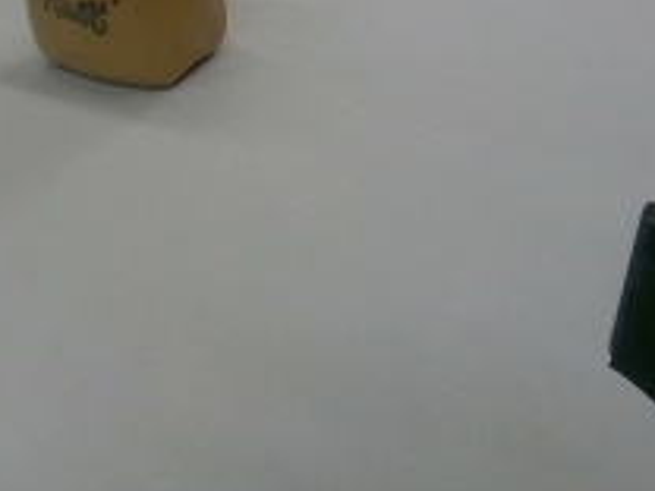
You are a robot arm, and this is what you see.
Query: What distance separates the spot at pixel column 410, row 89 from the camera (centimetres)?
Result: 28.5 centimetres.
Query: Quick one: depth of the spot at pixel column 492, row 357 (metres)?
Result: 0.179 metres.
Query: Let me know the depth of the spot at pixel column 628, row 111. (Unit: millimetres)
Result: 275 millimetres.
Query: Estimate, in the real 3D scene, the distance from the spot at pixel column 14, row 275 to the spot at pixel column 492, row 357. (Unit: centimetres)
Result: 13.5 centimetres.
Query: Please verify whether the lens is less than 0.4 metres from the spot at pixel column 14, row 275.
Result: Yes.
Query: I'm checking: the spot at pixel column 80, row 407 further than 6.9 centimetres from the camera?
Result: Yes.
